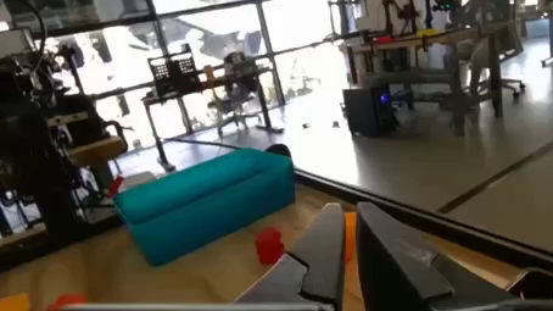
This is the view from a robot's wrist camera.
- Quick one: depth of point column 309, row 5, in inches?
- 189.1 inches
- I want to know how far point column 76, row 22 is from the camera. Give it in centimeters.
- 415.7 centimeters
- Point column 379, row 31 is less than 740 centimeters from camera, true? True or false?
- true
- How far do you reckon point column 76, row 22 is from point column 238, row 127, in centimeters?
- 195.1 centimeters
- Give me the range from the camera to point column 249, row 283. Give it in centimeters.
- 44.8 centimeters
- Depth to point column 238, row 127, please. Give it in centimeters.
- 487.8 centimeters
